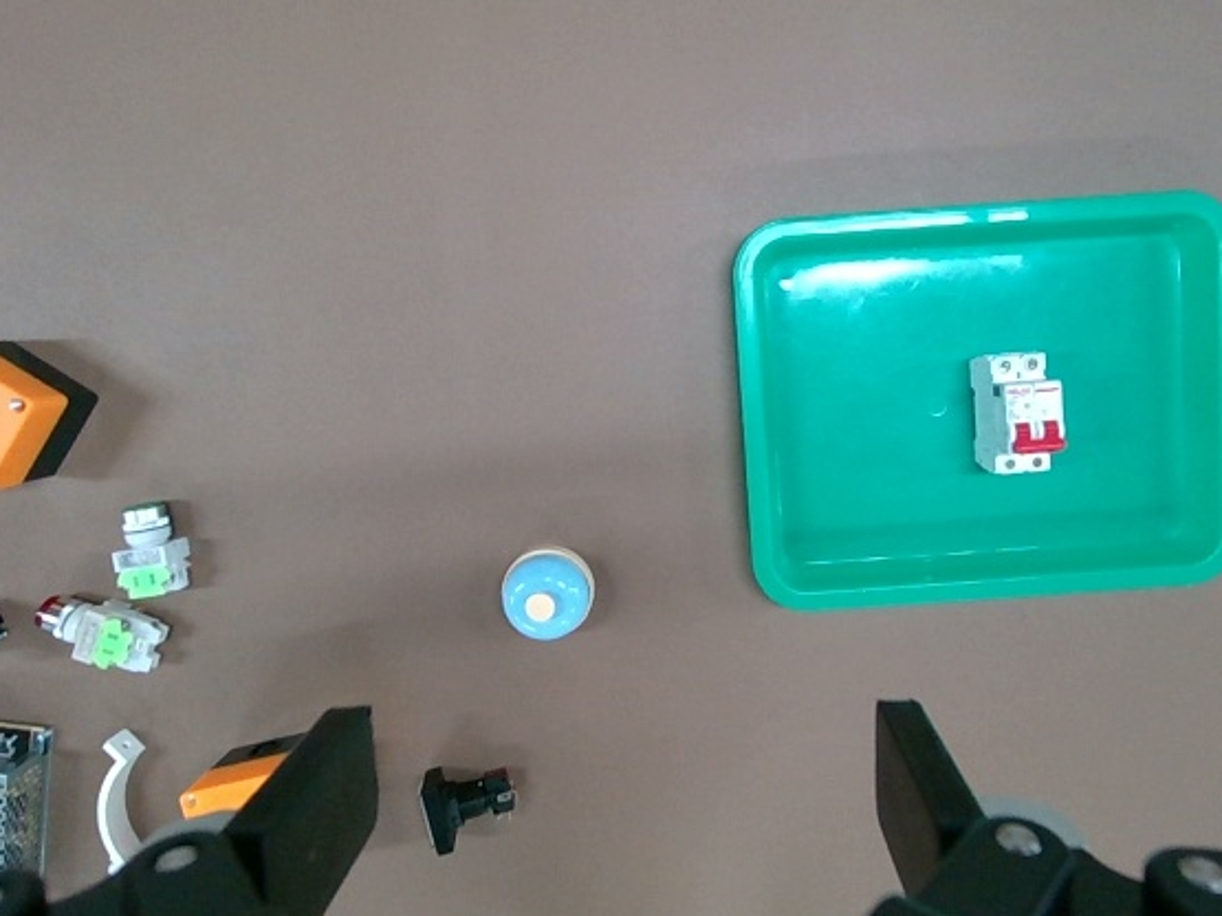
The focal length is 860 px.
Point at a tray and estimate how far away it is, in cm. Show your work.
Pixel: (853, 540)
Edge pixels: (981, 204), (1008, 598)
Apparent size = √((1008 − 981)² + (598 − 204)²) = 395 px
Real size ≈ 26.5 cm
Distance = focal length × real size / apparent size = 860 × 26.5 / 395 = 57.7 cm
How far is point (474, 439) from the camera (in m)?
0.601
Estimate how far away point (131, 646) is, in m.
0.590
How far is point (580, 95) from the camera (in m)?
0.577
